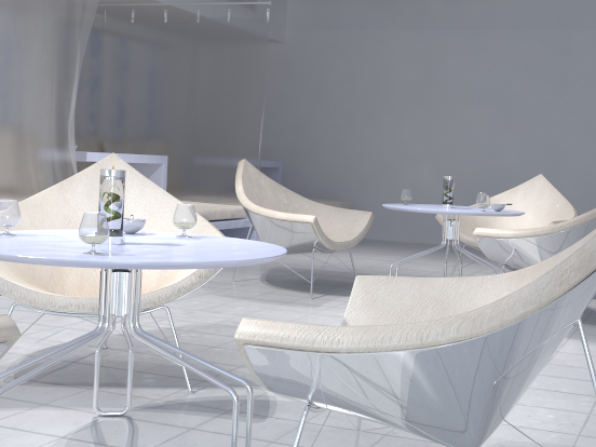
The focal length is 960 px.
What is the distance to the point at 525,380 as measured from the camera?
1861 mm

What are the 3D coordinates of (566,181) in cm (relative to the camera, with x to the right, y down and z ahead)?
(255, -39, 900)

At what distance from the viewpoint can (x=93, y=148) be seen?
8.01 meters

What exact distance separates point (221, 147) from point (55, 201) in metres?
4.07

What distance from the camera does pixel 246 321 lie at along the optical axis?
178 cm

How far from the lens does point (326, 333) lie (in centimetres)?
170

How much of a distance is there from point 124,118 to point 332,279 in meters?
2.58

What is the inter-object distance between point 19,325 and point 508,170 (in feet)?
19.8

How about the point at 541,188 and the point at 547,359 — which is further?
the point at 541,188

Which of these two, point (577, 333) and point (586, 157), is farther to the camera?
point (586, 157)

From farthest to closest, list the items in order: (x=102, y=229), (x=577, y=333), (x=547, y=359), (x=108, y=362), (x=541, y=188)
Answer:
1. (x=541, y=188)
2. (x=577, y=333)
3. (x=108, y=362)
4. (x=102, y=229)
5. (x=547, y=359)

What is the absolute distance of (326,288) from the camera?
5.80 metres

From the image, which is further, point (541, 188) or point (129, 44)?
point (129, 44)

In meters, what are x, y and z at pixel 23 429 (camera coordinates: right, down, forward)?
(-0.74, 0.56, 2.66)

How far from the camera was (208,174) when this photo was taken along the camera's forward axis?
25.0 ft

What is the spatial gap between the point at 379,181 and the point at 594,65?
2399 millimetres

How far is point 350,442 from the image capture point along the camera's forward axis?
265cm

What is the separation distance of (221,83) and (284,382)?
19.3 feet

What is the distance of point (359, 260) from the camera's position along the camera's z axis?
7.56 m

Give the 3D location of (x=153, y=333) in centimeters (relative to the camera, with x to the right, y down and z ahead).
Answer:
(-61, 47, 414)

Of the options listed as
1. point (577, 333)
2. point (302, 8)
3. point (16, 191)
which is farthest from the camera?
point (302, 8)

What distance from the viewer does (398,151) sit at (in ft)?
31.6

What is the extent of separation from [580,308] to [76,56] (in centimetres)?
418
